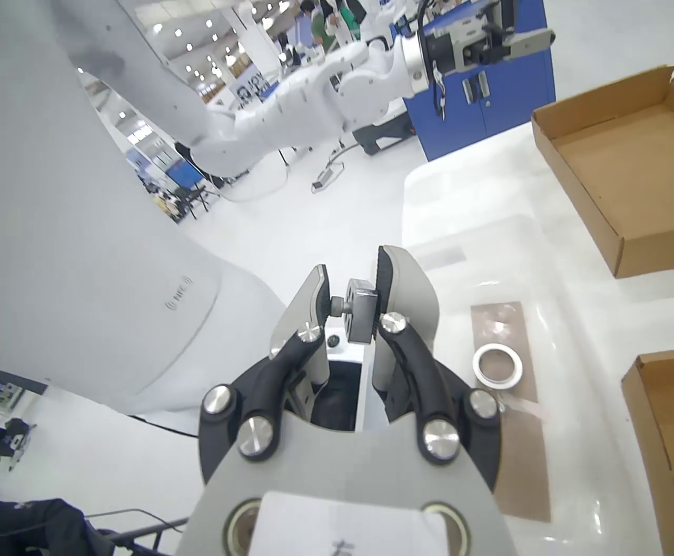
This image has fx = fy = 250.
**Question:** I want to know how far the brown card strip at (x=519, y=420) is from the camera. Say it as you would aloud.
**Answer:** Twenty-four centimetres

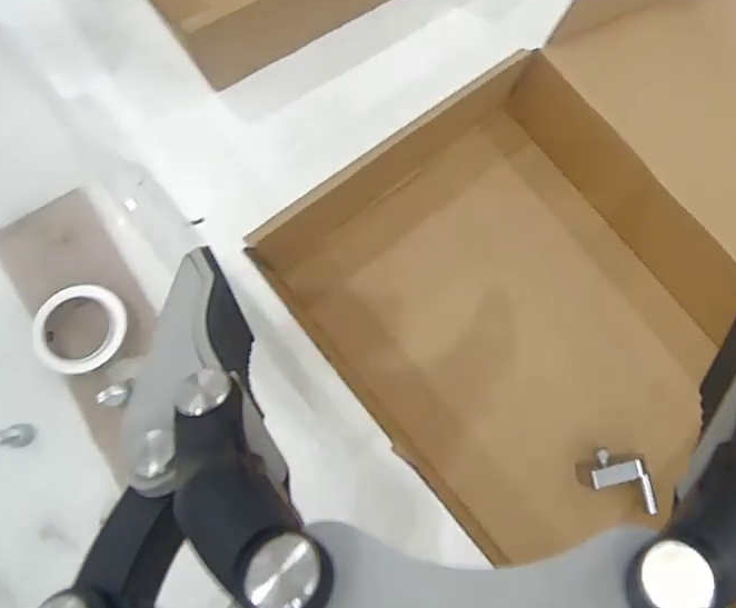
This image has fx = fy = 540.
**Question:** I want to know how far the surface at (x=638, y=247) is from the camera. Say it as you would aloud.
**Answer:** Thirty-four centimetres

